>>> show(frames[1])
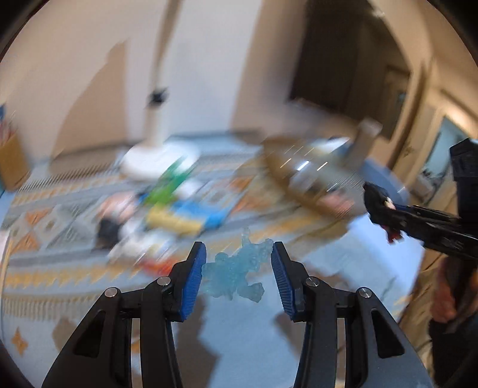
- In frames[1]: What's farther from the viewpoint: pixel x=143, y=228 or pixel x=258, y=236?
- pixel x=258, y=236
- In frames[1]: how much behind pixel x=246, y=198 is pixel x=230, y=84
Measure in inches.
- 3.1 in
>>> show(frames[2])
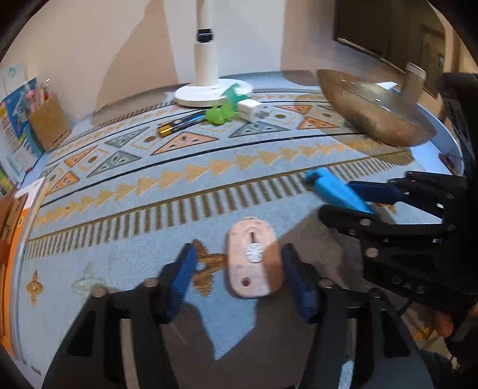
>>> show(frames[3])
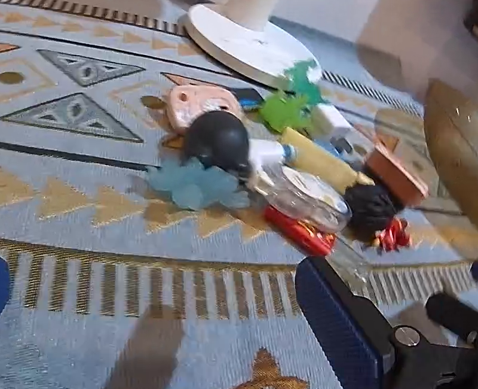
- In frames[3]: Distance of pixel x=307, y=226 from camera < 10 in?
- yes
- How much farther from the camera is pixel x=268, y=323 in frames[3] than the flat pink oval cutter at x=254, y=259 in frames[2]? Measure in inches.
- 2.1 in
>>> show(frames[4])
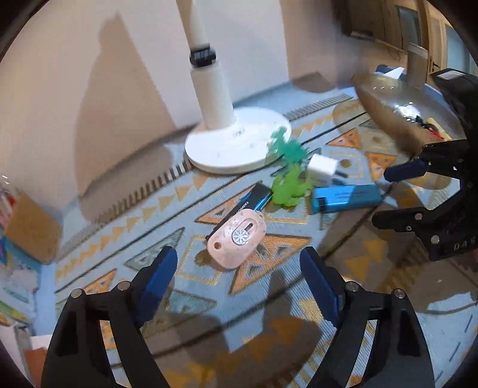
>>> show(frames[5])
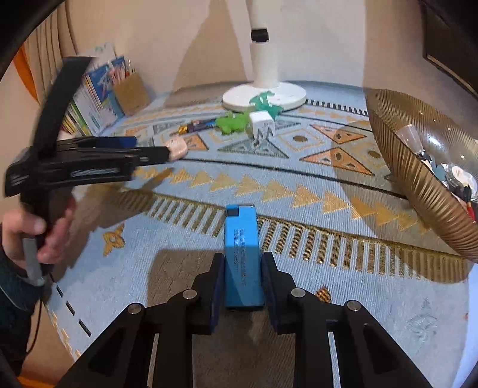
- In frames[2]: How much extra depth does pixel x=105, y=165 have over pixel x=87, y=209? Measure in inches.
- 1.9 in
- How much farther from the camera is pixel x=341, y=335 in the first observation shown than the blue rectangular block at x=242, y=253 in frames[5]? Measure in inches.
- 1.2 in
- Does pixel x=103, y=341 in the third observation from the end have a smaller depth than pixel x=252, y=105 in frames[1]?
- yes
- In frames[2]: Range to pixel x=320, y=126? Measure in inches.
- 9.8 in
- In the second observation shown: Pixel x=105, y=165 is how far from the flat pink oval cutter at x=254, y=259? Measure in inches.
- 8.7 in
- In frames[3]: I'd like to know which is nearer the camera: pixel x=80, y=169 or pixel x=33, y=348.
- pixel x=33, y=348
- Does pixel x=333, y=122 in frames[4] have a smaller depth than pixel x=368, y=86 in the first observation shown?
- yes
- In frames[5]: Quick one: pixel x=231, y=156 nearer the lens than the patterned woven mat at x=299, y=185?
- no
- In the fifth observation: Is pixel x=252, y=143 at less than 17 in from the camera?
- yes
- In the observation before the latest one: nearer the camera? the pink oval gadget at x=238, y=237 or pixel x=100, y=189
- the pink oval gadget at x=238, y=237
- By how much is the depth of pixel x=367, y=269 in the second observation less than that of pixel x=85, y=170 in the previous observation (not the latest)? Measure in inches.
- 7.1 in
